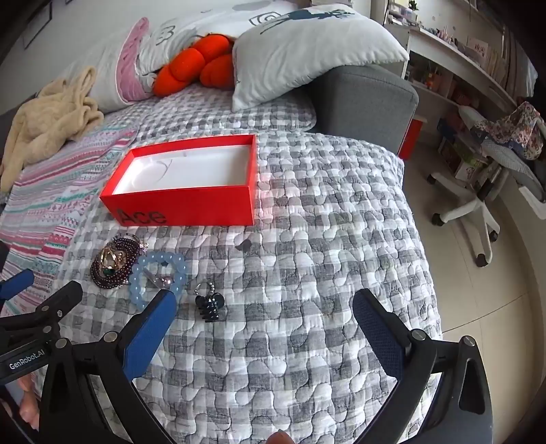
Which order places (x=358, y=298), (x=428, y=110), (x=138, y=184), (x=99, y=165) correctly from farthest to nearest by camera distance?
(x=428, y=110) > (x=99, y=165) > (x=138, y=184) > (x=358, y=298)

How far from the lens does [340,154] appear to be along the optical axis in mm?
299

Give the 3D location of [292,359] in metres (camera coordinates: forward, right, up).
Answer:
(0.145, 0.021, -0.104)

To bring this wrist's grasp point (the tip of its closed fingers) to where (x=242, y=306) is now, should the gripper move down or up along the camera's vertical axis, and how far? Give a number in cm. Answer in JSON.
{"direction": "down", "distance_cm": 3.0}

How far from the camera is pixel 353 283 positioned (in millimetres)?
185

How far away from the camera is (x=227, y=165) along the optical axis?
0.228m

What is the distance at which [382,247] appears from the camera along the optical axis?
0.682 feet

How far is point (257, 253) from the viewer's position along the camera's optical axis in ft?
0.678

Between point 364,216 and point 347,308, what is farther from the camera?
point 364,216

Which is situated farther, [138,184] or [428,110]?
[428,110]

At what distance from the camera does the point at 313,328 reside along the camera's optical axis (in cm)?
16.2

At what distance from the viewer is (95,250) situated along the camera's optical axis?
0.679 ft

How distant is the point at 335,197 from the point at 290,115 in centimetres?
26.9

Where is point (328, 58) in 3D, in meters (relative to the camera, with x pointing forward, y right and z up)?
(0.280, 0.114, 0.319)

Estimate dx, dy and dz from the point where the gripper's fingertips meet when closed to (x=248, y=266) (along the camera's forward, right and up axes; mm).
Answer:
(68, -18, 2)

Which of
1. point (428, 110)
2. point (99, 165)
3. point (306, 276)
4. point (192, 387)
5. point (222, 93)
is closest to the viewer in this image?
point (192, 387)

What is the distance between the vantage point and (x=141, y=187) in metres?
0.223

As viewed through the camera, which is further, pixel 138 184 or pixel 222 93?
pixel 222 93

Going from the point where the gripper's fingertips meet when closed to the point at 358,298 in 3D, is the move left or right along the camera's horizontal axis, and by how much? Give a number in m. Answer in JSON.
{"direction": "right", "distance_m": 0.046}

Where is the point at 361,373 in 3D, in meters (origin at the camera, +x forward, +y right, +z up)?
(0.132, 0.079, -0.119)

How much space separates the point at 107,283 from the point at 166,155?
17.6 centimetres

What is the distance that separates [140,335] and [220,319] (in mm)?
110

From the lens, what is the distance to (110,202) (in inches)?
7.59

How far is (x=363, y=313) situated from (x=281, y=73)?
0.433 meters

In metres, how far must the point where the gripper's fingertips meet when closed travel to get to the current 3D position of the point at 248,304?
0.057

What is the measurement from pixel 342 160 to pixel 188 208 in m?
0.230

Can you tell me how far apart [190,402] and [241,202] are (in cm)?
18.8
